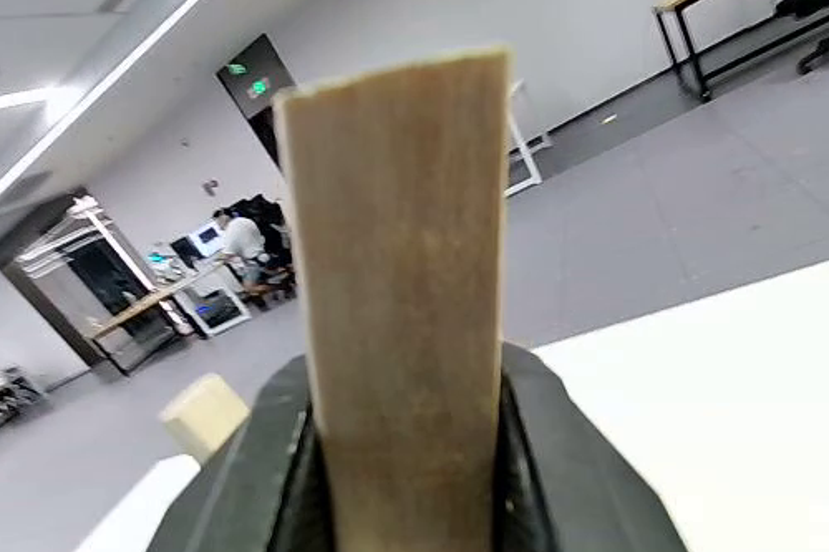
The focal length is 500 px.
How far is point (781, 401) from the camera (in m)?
0.335
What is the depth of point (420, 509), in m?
0.071
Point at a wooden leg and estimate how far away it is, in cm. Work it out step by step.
Location: (395, 156)
Edge pixels: (309, 353), (498, 353)
Span in the image = 498 − 309 = 189 px
Actual span ≈ 2.4 cm
Distance = focal length × actual span / span in the image = 500 × 2.4 / 189 = 6.3 cm
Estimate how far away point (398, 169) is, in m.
0.058
